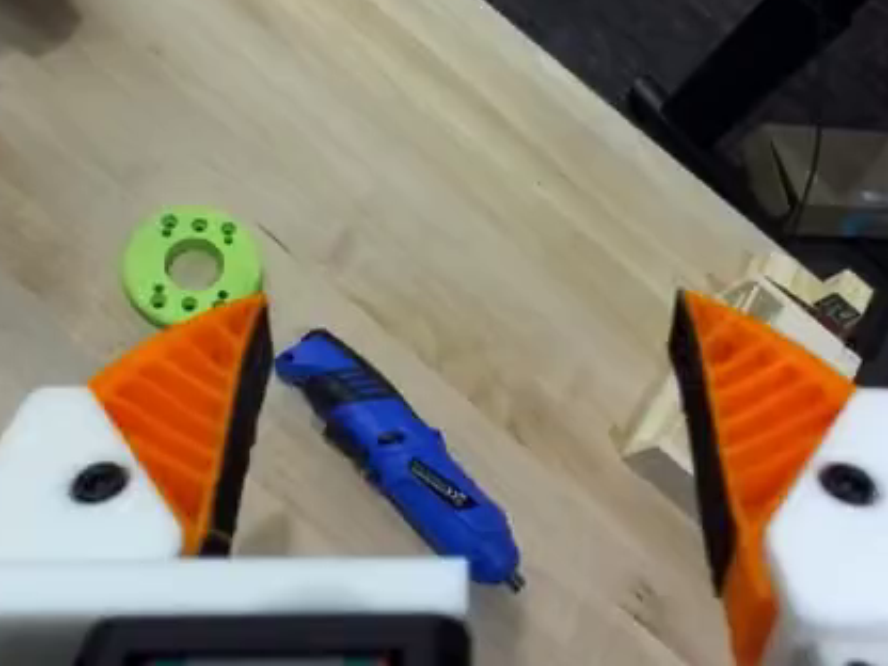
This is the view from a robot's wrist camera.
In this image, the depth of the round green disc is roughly 54 cm.
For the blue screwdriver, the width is 5 cm.
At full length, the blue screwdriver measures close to 22 cm.
